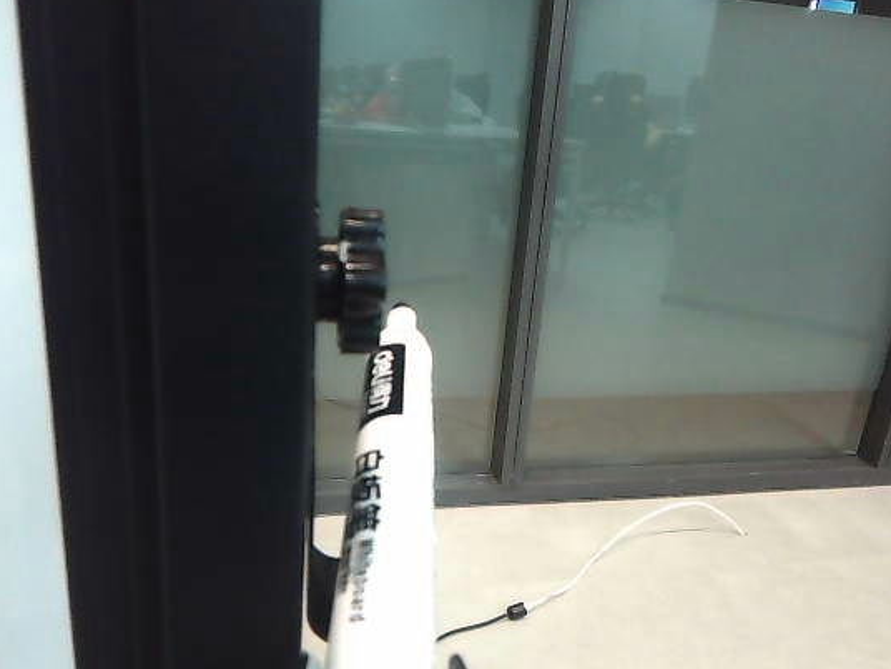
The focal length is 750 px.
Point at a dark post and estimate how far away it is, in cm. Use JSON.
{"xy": [178, 378], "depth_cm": 10.2}
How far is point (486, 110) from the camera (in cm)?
148.1
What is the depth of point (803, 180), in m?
1.667
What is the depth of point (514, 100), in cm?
148.4
